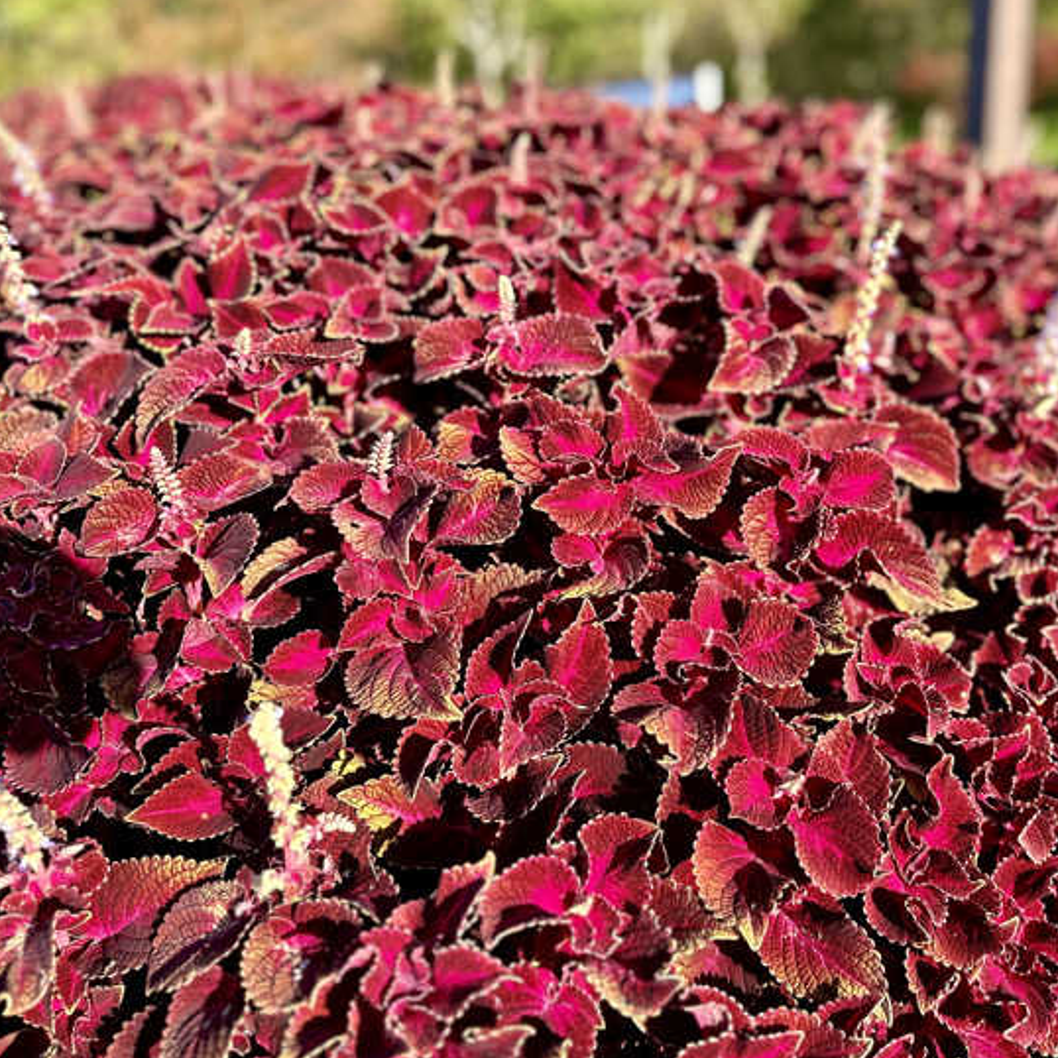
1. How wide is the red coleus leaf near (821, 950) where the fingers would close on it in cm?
4.4
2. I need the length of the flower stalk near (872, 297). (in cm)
8.5
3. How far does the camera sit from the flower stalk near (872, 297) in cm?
91.1
